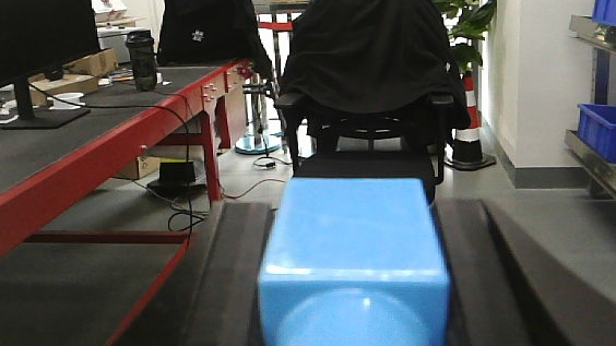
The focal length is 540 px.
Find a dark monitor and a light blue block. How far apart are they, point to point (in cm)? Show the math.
Dark monitor: pixel (47, 16), depth ≈ 150.4 cm
Light blue block: pixel (355, 276), depth ≈ 8.0 cm
Gap in the image plane ≈ 85.4 cm
Depth gap = 150.4 − 8.0 = 142.4 cm
Distance = √(gap in the image plane² + depth gap²) = √(85.4² + 142.4²) = 166.0 cm
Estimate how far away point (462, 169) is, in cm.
274.9
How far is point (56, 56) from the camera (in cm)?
153.6
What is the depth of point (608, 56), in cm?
226.6
